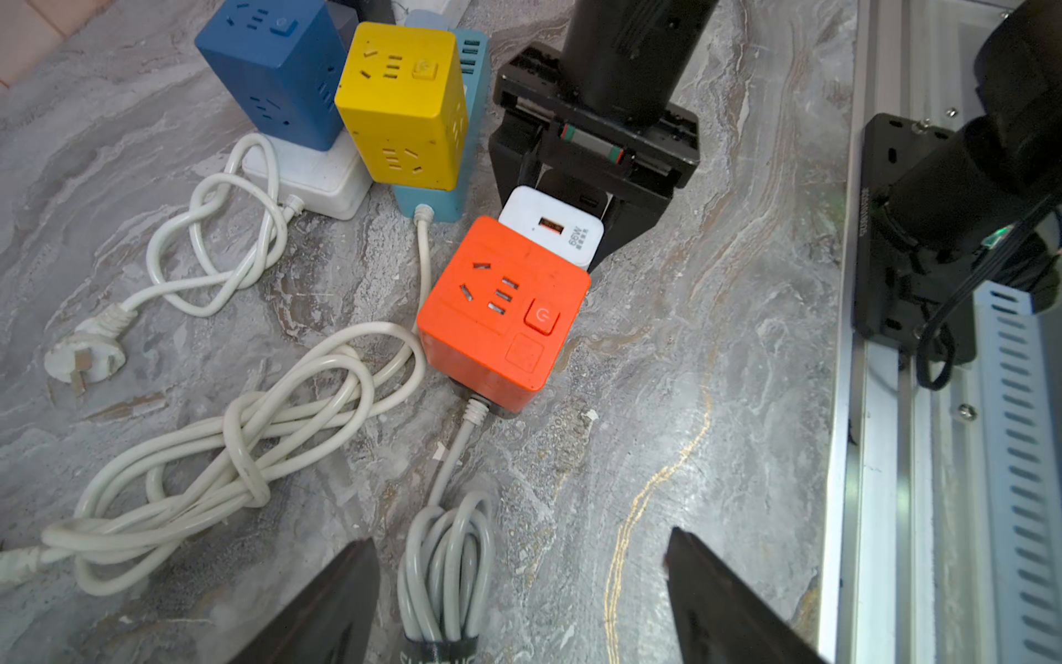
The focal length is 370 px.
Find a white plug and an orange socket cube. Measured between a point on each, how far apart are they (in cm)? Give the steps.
White plug: at (551, 222), depth ≈ 19.1 cm
Orange socket cube: at (495, 319), depth ≈ 16.5 cm
Difference in the image plane ≈ 5.5 cm
Depth difference = 19.1 - 16.5 = 2.6 cm
Straight-line distance = sqrt(difference in the image plane^2 + depth difference^2) = sqrt(5.5^2 + 2.6^2) = 6.1 cm
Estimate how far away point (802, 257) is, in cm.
27.6
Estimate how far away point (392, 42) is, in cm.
21.2
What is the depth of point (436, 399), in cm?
23.8
